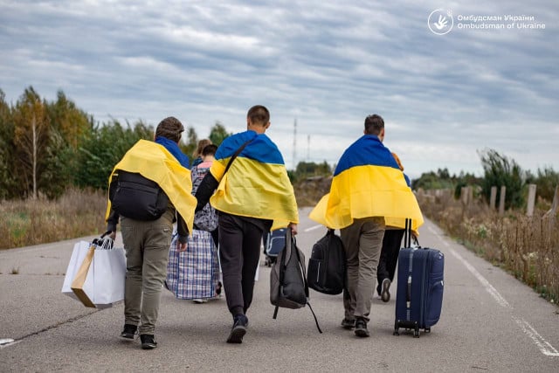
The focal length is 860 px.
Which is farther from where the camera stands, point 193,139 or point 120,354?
point 193,139

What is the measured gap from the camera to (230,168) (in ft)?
26.5

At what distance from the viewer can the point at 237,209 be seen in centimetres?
793

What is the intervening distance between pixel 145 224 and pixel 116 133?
25809 millimetres

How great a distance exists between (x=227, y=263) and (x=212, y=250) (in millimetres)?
1595

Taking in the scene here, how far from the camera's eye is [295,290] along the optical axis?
8.07 metres

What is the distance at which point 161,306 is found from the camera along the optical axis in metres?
9.83

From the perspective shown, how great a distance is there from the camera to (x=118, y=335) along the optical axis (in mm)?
7773

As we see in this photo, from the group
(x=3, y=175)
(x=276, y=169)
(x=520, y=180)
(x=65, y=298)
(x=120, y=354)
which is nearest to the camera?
(x=120, y=354)

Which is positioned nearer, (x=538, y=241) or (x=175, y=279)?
(x=175, y=279)

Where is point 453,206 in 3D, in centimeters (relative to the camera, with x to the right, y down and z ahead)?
(804, 93, 3972)

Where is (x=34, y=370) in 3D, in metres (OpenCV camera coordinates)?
(-1.75, 1.31, 6.14)

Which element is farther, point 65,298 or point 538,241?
point 538,241

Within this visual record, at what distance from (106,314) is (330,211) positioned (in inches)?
103

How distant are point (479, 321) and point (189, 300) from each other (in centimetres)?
337

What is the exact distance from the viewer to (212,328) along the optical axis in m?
8.43

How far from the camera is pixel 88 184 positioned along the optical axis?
3238 cm

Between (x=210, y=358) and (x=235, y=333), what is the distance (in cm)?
65

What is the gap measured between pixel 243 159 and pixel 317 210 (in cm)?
165

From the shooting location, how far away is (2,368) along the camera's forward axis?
6145mm

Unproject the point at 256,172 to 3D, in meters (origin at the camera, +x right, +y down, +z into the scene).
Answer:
(-0.22, -0.13, 8.11)

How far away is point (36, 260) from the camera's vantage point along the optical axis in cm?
1407

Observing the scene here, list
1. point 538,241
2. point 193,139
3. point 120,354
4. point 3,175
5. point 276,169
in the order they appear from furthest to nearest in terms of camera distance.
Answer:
point 193,139
point 3,175
point 538,241
point 276,169
point 120,354
